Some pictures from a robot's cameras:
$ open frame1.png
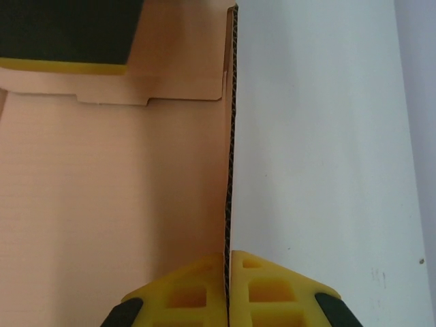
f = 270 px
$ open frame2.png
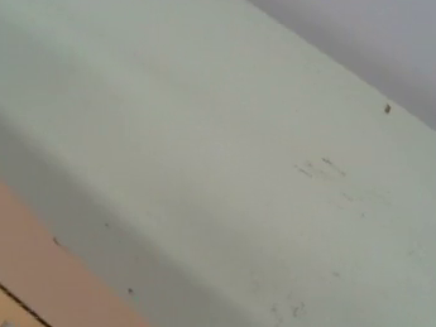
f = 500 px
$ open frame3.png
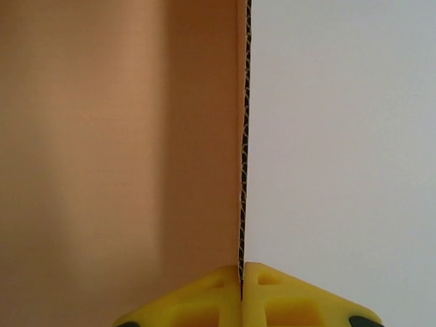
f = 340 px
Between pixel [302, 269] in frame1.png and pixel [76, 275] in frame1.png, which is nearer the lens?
Pixel [76, 275] in frame1.png

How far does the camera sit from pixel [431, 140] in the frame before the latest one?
0.454 meters

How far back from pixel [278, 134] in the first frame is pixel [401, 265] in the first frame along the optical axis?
0.120 meters

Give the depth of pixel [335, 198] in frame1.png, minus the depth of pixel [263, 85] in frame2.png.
-0.136 meters

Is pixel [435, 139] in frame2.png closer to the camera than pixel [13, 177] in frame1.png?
No

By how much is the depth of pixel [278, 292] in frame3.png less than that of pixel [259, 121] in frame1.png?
0.139 meters

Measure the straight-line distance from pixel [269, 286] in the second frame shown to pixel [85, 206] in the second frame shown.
0.116 meters

